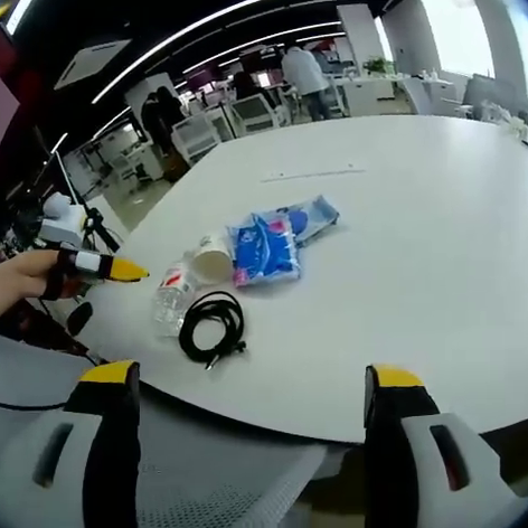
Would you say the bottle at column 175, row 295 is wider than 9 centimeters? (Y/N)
N

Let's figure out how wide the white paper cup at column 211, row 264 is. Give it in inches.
Probably around 2.7 inches.

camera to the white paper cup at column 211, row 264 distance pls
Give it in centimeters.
I'd say 39.4 centimeters.

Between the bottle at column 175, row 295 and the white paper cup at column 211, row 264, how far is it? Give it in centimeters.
Somewhere around 8.1 centimeters.

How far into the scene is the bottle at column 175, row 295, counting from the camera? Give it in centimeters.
It's about 37.3 centimeters away.

